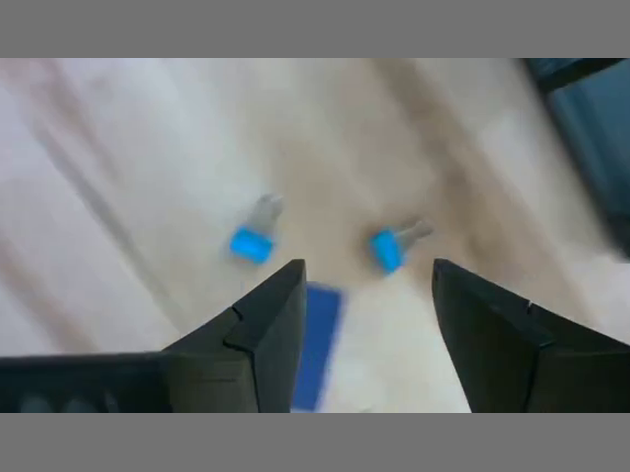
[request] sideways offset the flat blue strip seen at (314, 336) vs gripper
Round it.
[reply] left 0.02 m
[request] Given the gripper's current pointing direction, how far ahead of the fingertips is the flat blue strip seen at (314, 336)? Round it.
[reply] around 0.02 m
